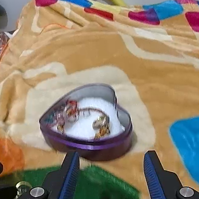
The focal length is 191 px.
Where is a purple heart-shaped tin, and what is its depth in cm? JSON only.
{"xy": [90, 147], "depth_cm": 18.0}
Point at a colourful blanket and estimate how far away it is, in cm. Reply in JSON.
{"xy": [176, 72], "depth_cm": 28.4}
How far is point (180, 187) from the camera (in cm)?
8.0
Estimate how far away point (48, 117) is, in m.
0.21
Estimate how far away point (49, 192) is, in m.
0.08
